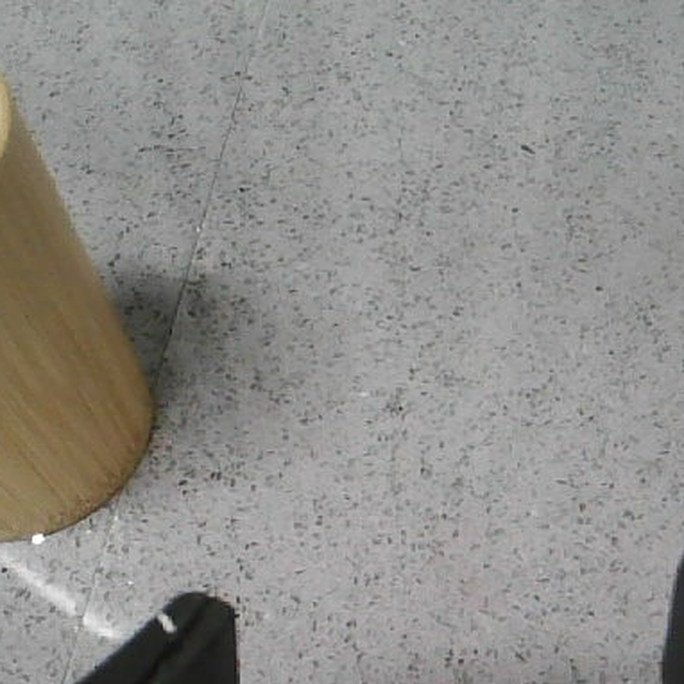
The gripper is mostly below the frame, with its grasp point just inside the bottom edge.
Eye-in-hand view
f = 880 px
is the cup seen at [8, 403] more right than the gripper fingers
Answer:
Nope.
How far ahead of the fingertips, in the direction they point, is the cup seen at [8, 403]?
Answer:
4.3 inches.
